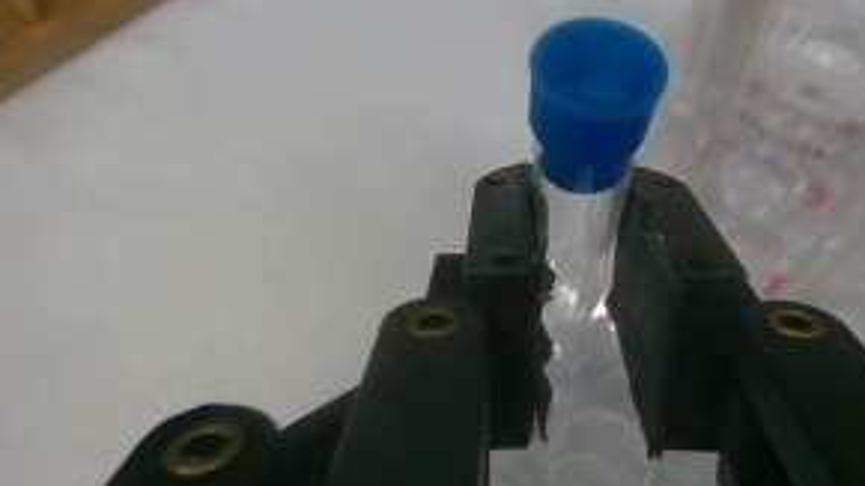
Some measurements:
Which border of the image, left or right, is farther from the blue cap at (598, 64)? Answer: left
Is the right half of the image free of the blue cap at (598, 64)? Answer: no
